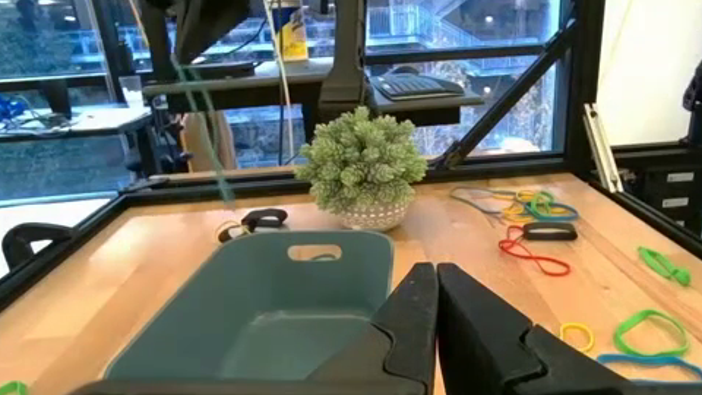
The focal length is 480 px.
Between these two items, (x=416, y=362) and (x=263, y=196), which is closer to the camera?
(x=416, y=362)

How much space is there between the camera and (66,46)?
2.85 metres

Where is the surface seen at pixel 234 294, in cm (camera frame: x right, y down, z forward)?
(-9.5, 8.1, 40.1)

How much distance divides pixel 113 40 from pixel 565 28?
2359mm

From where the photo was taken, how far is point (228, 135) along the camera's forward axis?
2272 millimetres

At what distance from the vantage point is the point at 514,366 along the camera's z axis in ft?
0.20

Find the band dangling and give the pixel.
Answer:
[205, 97]

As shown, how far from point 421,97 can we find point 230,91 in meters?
0.42

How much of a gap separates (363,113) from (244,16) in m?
0.18

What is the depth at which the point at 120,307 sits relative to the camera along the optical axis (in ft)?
1.58

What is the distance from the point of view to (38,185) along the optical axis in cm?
326.2

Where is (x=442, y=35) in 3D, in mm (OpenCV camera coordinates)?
(580, -1016, 2952)

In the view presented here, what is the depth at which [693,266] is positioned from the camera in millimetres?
444

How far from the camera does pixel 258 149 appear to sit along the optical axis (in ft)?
8.53

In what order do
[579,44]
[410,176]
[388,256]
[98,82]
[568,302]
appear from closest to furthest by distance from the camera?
1. [388,256]
2. [568,302]
3. [410,176]
4. [579,44]
5. [98,82]

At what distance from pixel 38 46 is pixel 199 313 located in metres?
3.15

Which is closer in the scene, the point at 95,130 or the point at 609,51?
the point at 609,51

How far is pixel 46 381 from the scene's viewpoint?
15.16 inches
